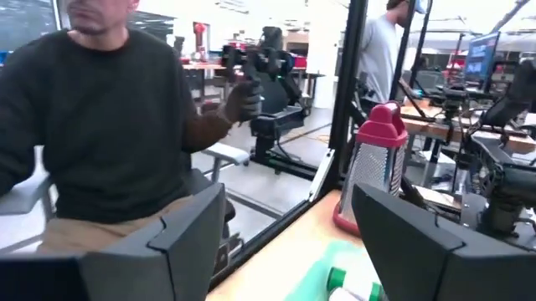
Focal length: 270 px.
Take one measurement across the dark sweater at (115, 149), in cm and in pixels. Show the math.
Real size ≈ 41.0 cm
Endpoints: (115, 50), (115, 221)
Apparent size = 221 - 50 = 171 px
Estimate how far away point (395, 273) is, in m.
0.079
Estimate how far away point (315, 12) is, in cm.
483.4
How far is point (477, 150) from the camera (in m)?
0.569
